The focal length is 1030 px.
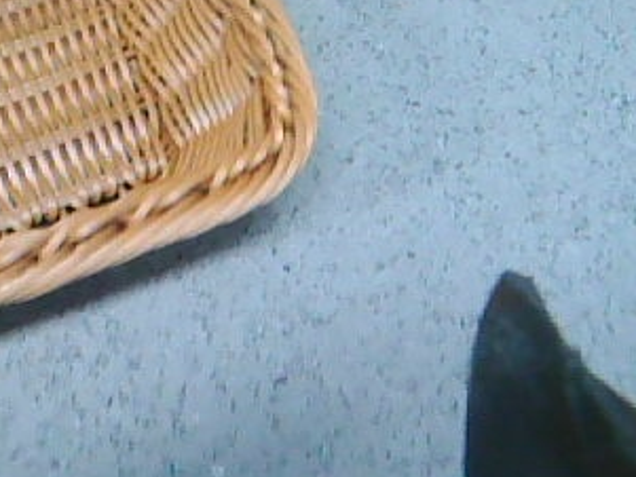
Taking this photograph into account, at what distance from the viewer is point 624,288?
0.348 metres

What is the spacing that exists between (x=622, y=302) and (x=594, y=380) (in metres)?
0.264

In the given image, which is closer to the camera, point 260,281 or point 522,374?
point 522,374

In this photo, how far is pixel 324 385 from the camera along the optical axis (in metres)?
0.327

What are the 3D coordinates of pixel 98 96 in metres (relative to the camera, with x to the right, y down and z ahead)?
(-0.074, -0.048, 0.345)

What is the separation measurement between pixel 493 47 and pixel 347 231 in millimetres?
93

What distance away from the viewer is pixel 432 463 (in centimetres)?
32.1

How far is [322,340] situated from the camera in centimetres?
33.3

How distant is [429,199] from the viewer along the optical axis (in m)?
0.356

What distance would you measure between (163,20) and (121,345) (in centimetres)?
10.8

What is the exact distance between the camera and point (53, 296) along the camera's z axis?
330mm

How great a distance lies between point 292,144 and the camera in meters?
0.286

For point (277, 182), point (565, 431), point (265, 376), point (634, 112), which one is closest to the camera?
point (565, 431)

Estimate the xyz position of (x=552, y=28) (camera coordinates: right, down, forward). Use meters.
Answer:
(0.086, -0.078, 0.387)

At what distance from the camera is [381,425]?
1.064 feet

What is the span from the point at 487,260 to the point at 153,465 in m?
0.126

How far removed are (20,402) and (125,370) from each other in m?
0.033

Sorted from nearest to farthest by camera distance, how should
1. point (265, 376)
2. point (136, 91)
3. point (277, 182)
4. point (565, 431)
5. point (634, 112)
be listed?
1. point (565, 431)
2. point (277, 182)
3. point (265, 376)
4. point (136, 91)
5. point (634, 112)

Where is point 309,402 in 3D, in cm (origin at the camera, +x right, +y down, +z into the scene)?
(-0.3, 5.0, 32.5)

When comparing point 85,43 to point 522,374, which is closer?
point 522,374

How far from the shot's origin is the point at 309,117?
0.289m

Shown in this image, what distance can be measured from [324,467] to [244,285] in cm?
6.2

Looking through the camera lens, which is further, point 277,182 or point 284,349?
point 284,349
